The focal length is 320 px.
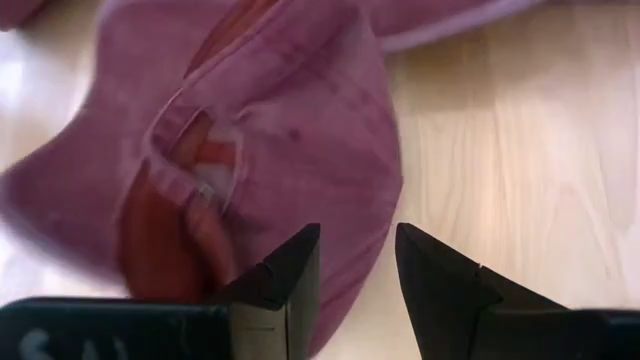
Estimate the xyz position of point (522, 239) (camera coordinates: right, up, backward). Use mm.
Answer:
(102, -29, -164)

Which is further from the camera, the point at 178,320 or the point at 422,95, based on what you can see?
the point at 422,95

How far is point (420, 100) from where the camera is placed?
187mm

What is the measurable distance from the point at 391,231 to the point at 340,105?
0.236 ft

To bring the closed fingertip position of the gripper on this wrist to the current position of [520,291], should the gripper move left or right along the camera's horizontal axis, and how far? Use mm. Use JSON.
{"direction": "right", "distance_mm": 28}

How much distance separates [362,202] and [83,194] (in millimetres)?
154

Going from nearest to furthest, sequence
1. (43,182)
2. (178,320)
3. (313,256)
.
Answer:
(178,320)
(313,256)
(43,182)

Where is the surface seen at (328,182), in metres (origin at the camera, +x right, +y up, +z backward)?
(0.003, 0.000, -0.174)

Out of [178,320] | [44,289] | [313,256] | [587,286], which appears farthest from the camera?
[44,289]

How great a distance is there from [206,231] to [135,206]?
0.04 meters

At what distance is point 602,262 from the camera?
15.6cm

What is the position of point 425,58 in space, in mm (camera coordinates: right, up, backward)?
(61, 74, -190)

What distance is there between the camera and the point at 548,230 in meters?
0.16

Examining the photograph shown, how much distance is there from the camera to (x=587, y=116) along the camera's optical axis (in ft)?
0.56

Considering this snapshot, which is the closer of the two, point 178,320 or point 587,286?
point 178,320

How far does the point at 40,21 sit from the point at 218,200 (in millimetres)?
225

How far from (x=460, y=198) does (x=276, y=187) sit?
3.93 inches

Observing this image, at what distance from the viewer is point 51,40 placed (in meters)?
0.25

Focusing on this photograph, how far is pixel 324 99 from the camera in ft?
0.55

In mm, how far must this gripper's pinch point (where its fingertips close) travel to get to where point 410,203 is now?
78

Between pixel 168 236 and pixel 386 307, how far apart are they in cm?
12.0

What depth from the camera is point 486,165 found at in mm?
174

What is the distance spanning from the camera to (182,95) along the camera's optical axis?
0.596 ft

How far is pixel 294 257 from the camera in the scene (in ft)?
0.26

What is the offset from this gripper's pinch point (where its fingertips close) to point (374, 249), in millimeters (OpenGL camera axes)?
(17, -15, -59)

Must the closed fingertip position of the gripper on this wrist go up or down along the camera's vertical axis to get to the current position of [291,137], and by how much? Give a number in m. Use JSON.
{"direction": "up", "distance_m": 0.044}

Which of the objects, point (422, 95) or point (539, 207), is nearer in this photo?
point (539, 207)
